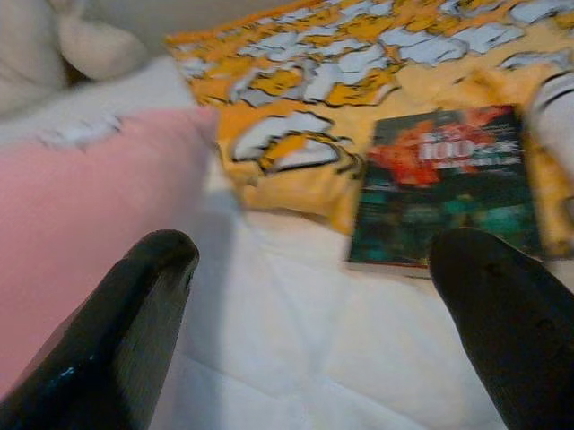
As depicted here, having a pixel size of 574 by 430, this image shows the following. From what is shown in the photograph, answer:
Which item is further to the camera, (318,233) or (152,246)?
(318,233)

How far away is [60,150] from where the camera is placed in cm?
27.4

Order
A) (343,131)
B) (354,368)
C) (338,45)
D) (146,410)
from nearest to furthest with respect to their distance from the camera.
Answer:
(146,410) < (354,368) < (343,131) < (338,45)

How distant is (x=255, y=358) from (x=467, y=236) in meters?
0.209

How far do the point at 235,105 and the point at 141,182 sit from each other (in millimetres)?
381

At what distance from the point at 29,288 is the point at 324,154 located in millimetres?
244

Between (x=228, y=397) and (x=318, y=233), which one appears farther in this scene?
(x=318, y=233)

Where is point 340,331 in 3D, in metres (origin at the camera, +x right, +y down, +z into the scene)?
(0.038, 0.086, 0.258)

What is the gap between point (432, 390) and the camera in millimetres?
226

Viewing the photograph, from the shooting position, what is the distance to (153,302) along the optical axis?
0.072 meters

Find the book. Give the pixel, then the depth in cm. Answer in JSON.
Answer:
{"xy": [444, 184], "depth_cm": 30.5}

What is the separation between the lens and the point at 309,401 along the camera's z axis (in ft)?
0.767

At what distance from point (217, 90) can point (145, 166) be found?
1.523ft

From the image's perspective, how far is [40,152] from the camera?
275 millimetres

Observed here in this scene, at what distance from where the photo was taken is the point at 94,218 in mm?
226

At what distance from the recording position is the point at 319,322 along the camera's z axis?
10.50 inches

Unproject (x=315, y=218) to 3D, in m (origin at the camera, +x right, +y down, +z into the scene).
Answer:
(0.027, 0.007, 0.339)

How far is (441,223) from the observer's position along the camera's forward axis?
0.280 meters
